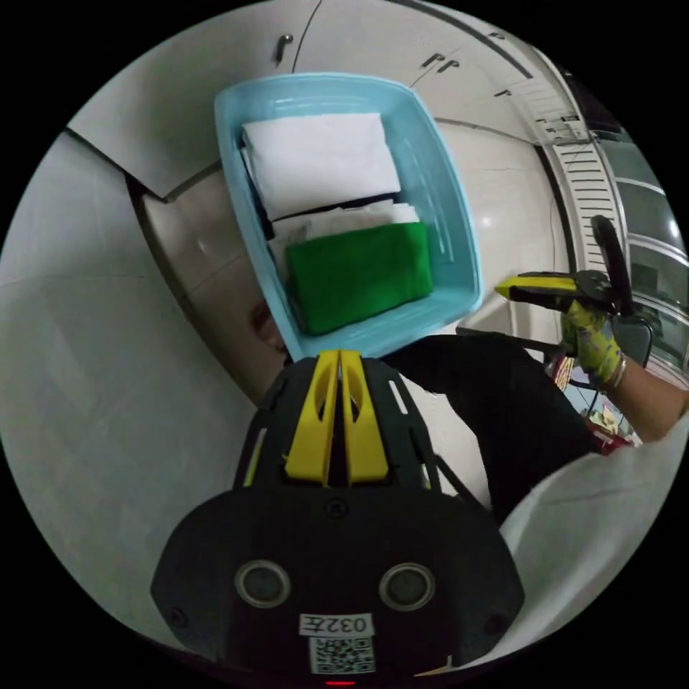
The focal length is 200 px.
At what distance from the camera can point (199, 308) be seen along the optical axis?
0.530 metres

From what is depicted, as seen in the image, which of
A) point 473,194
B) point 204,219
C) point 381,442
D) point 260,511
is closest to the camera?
point 260,511

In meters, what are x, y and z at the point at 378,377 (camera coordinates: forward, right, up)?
(0.100, 0.016, -0.013)

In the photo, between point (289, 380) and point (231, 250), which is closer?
point (289, 380)

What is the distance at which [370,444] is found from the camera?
70 mm

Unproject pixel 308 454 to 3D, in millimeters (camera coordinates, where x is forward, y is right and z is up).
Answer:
(66, -13, -36)

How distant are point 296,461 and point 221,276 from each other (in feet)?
2.124

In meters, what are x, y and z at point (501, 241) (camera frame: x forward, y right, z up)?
(0.784, 0.813, 0.577)

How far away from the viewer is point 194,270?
49.2 cm

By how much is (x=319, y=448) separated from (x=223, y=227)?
685 mm

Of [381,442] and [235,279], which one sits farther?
[235,279]

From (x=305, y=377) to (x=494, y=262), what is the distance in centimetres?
114.4

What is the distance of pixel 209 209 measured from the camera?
1.458 ft

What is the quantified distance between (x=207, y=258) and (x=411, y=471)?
0.702 m

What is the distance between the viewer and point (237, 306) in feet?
1.868

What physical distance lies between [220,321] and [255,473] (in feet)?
2.093

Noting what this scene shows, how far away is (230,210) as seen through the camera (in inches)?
18.46

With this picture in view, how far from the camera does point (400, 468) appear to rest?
6.2cm

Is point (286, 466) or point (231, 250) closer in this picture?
point (286, 466)

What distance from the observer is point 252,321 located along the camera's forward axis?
0.596 meters

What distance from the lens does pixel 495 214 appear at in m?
0.730

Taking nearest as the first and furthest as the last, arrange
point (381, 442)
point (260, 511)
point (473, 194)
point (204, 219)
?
point (260, 511), point (381, 442), point (204, 219), point (473, 194)

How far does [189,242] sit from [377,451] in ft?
2.393
